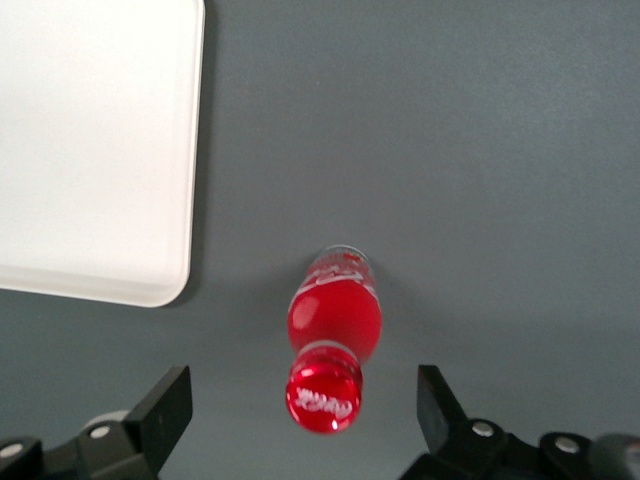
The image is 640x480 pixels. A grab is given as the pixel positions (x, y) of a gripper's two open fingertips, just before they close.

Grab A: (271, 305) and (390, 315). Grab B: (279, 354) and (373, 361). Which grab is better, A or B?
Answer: B

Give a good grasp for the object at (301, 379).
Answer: [[268, 357], [384, 368]]

